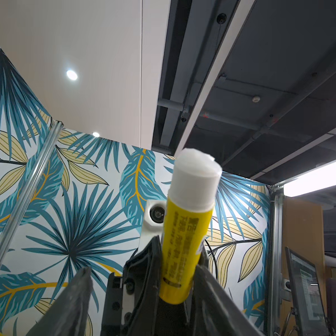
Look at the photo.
**Question:** How much farther forward along the gripper's axis is the stick at [187, 227] than the fingertips?
**Answer:** About 0.009 metres

**Question:** vertical offset of the stick at [187, 227] from the tool axis in the end effector's frame?
**Answer:** 0.020 metres up

**Question:** Does the stick at [187, 227] lie on the left-hand or right-hand side of the gripper?
**Answer:** Right

